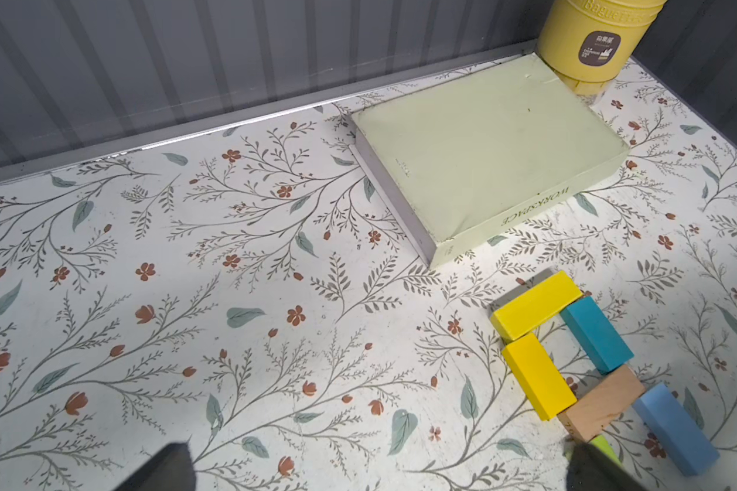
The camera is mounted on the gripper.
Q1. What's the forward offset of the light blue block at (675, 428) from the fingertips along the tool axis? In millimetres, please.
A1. 153 mm

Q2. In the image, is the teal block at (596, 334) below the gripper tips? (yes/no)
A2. No

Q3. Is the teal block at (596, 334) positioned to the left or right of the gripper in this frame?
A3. Right

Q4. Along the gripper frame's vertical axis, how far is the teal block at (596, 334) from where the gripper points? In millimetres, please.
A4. 141 mm down

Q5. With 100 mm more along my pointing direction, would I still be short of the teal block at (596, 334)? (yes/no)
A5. Yes

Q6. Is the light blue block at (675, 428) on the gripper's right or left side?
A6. Right

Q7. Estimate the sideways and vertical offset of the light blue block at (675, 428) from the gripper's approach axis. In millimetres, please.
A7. 237 mm to the right and 180 mm down

